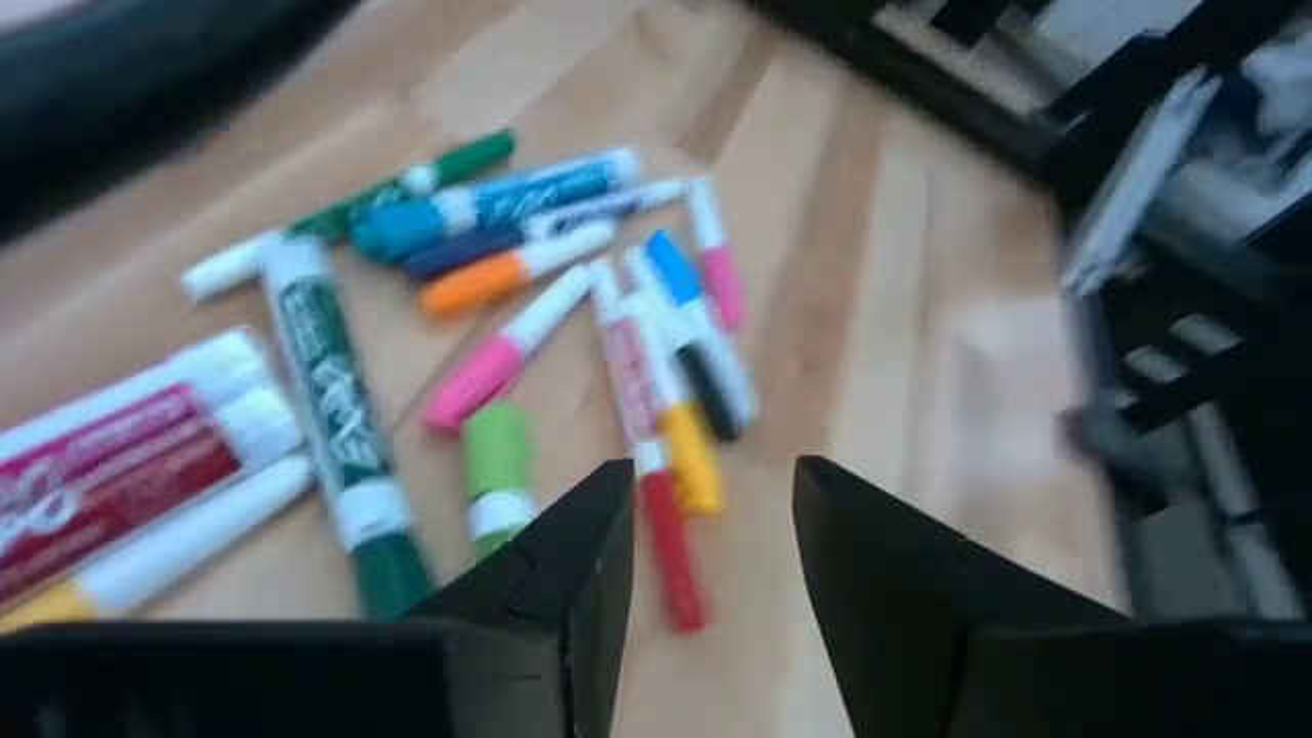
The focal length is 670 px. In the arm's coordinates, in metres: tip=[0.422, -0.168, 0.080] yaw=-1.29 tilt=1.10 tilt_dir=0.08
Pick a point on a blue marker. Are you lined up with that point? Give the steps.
Blue marker: at (398, 228)
Where the gripper would land if lowered vertically: (572, 658)
Offset right in the picture: about -0.074 m
Offset up in the picture: about 0.117 m
Picture right, in the arm's axes = (cos(yaw), sin(yaw)) = (cos(-1.29), sin(-1.29)) = (0.277, -0.961)
Picture up, in the arm's axes = (-sin(yaw), cos(yaw)) = (0.961, 0.277)
Move = offset right * picture right + offset up * picture up = -0.074 * (0.277, -0.961) + 0.117 * (0.961, 0.277) = (0.092, 0.104) m
New position = tip + move = (0.422, -0.168) + (0.092, 0.104) = (0.514, -0.064) m
Distance to move = sqrt(0.092^2 + 0.104^2) = 0.139 m
Lined up (within 0.02 m)? 0.139 >= 0.02, so no
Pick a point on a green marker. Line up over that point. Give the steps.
Green marker: at (230, 267)
Where the gripper would land if lowered vertically: (572, 658)
Offset right in the picture: about -0.114 m
Offset up in the picture: about 0.090 m
Picture right, in the arm's axes = (cos(yaw), sin(yaw)) = (cos(-1.29), sin(-1.29)) = (0.277, -0.961)
Picture up, in the arm's axes = (-sin(yaw), cos(yaw)) = (0.961, 0.277)
Move = offset right * picture right + offset up * picture up = -0.114 * (0.277, -0.961) + 0.090 * (0.961, 0.277) = (0.055, 0.134) m
New position = tip + move = (0.422, -0.168) + (0.055, 0.134) = (0.477, -0.034) m
Distance to move = sqrt(0.055^2 + 0.134^2) = 0.145 m
Lined up before the move (within 0.02 m)? 0.145 >= 0.02, so no
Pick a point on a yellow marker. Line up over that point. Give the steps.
Yellow marker: at (693, 462)
Where the gripper would land if lowered vertically: (572, 658)
Offset right in the picture: about 0.031 m
Offset up in the picture: about 0.060 m
Picture right, in the arm's axes = (cos(yaw), sin(yaw)) = (cos(-1.29), sin(-1.29)) = (0.277, -0.961)
Picture up, in the arm's axes = (-sin(yaw), cos(yaw)) = (0.961, 0.277)
Move = offset right * picture right + offset up * picture up = 0.031 * (0.277, -0.961) + 0.060 * (0.961, 0.277) = (0.066, -0.013) m
New position = tip + move = (0.422, -0.168) + (0.066, -0.013) = (0.488, -0.181) m
Distance to move = sqrt(0.066^2 + (-0.013)^2) = 0.067 m
Lined up before the move (within 0.02 m)? 0.067 >= 0.02, so no
